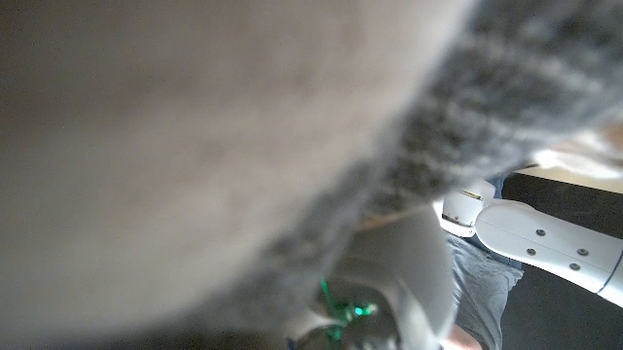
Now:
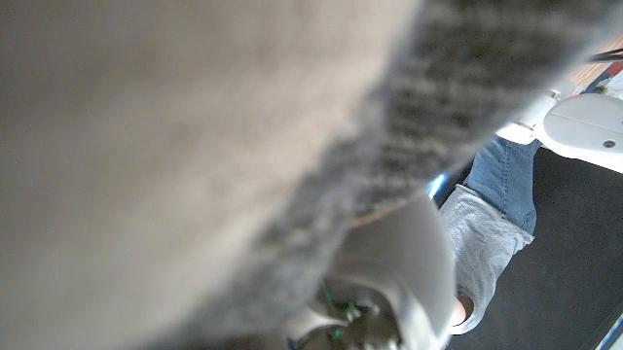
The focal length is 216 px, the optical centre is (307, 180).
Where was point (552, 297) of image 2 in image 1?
[562, 325]
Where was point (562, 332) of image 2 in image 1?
out of view
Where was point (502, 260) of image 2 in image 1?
[500, 299]
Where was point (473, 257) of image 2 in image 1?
[471, 300]
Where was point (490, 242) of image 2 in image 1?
[483, 283]
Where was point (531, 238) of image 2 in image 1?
[521, 273]
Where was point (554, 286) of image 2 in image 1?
[560, 312]
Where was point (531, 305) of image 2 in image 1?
[544, 337]
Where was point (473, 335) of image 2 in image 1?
out of view
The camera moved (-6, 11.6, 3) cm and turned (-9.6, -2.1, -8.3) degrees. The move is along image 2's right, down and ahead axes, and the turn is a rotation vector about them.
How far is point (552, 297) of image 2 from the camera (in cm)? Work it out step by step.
Same point in image 1: (562, 325)
Lens distortion: small, but non-square pixels can throw off triangulation
Depth ~ 130.0 cm
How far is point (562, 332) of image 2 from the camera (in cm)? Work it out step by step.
Same point in image 1: out of view, so can't triangulate
Depth ~ 127.5 cm
